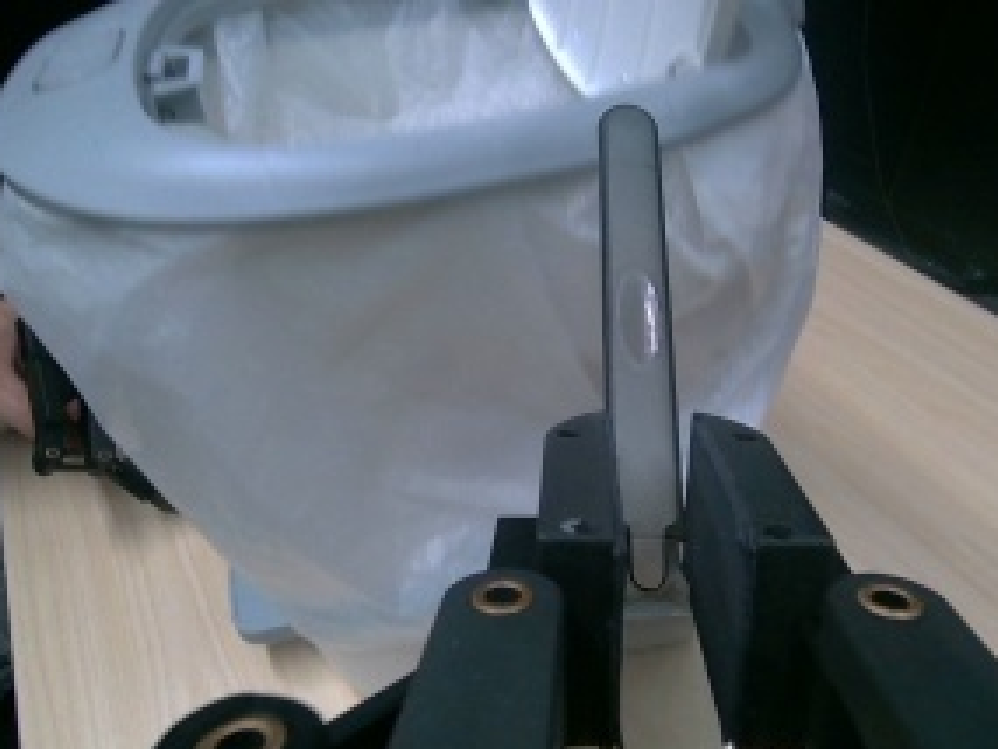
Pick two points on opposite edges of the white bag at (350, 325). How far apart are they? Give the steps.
Real size ≈ 19.8 cm
Opposite edges: (29, 325), (800, 325)
Apparent size = 800 − 29 = 771 px
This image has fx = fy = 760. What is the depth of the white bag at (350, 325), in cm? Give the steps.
Depth = focal length × real size / apparent size = 760 × 19.8 / 771 = 19.5 cm
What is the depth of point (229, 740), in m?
0.058
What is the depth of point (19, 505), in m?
0.412
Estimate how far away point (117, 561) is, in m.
0.383
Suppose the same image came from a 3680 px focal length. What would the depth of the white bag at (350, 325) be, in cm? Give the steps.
Depth = focal length × real size / apparent size = 3680 × 19.8 / 771 = 94.5 cm
